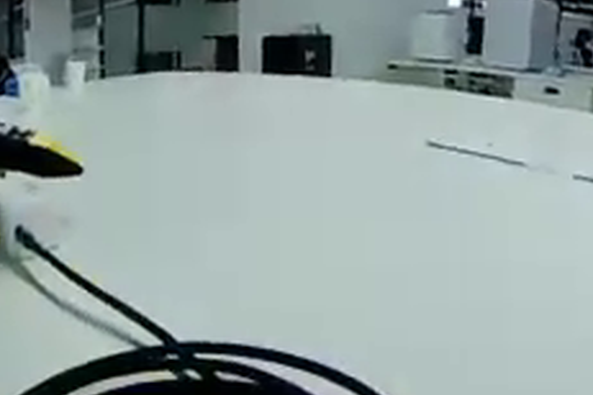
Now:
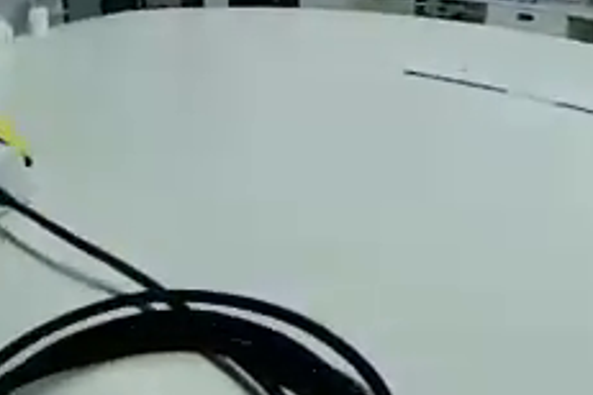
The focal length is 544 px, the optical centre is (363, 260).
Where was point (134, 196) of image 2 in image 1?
[160, 251]
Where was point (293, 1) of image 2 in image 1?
[326, 70]
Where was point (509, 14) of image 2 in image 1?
[536, 87]
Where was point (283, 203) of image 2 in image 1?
[306, 267]
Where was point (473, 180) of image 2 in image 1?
[495, 251]
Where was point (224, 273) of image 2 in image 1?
[244, 327]
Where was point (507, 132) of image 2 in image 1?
[530, 204]
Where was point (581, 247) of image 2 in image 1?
out of view
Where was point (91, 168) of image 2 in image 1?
[119, 221]
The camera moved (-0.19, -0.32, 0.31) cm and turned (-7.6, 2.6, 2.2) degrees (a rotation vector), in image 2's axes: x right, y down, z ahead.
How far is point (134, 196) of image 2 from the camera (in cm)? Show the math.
In image 1: (160, 251)
Lens distortion: too large to triangulate
Estimated depth ≈ 27.9 cm
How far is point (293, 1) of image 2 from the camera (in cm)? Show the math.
In image 1: (326, 70)
Lens distortion: too large to triangulate
Estimated depth ≈ 284.4 cm
